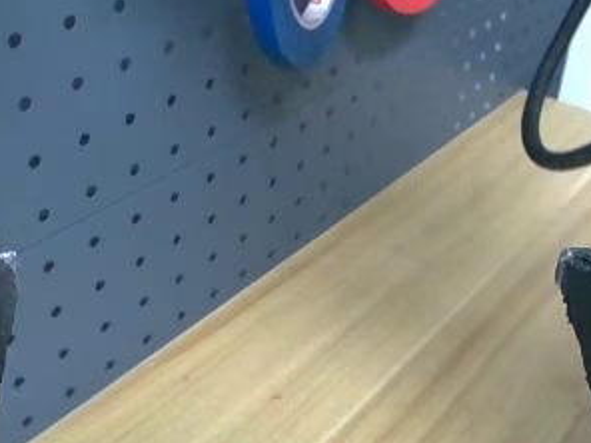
In this photo, of pixel (84, 78) and pixel (434, 420), the one closer to the camera is pixel (84, 78).
Between pixel (220, 142) and pixel (64, 262), the greater distance from the camera belongs to pixel (220, 142).
In camera coordinates, pixel (180, 66) has a depth of 34.4 cm.
The distance from pixel (52, 212) to pixel (206, 130) is 9.2 cm.
With pixel (52, 212) set to zero depth, pixel (206, 130) sits at 5.9 cm.
The actual distance between pixel (434, 420) and pixel (180, 66) is close to 19.5 cm.
